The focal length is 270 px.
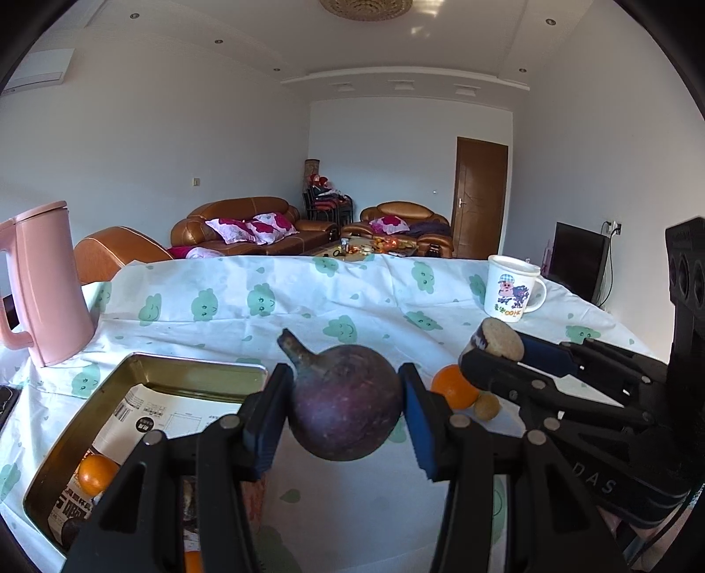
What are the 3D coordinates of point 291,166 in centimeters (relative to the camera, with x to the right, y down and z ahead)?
(-88.5, -224.7, 403.7)

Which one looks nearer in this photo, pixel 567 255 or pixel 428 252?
pixel 567 255

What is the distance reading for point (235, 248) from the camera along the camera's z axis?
2113mm

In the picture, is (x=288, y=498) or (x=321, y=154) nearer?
(x=288, y=498)

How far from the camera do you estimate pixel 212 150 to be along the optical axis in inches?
97.69

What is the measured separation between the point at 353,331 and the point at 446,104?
4776mm

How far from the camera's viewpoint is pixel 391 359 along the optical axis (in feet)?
0.982

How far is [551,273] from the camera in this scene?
5.578ft

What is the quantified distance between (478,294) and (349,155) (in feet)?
14.761

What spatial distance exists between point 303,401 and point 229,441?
0.103 feet

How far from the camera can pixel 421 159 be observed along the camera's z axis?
3.858m

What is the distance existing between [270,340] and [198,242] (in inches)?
91.93

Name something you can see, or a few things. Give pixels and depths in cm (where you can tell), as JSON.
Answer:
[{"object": "dark purple fruit", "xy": [346, 403], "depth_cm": 8.7}, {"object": "tablecloth", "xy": [265, 304], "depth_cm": 39.9}, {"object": "orange fruit", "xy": [96, 474]}, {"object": "small brown fruit", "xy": [487, 406], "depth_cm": 20.5}, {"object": "gold tin", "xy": [146, 375], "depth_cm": 20.8}]

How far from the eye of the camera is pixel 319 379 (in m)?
0.093

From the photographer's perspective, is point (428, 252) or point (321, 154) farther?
point (321, 154)

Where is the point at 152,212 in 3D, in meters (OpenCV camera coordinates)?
(-1.851, -0.860, 2.004)

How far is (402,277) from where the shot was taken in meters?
0.464

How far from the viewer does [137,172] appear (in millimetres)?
1702
